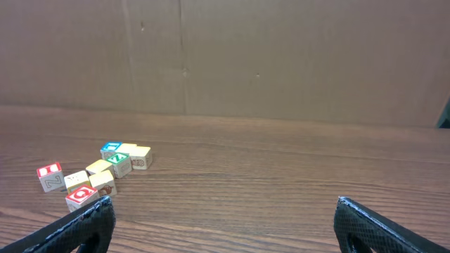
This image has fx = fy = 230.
Would the pale wooden block at 50,176 have to shift left in the image to move horizontally toward the green-printed cube at 121,161?
Options: yes | no

no

Which border of the image, left or right, is nearer to the pale wooden block at 50,176?
Options: left | right

left

If a grasp were aimed at the exact centre of this view, on which side of the green-printed cube at 121,161 would the gripper close, right or left?
Options: left | right

right

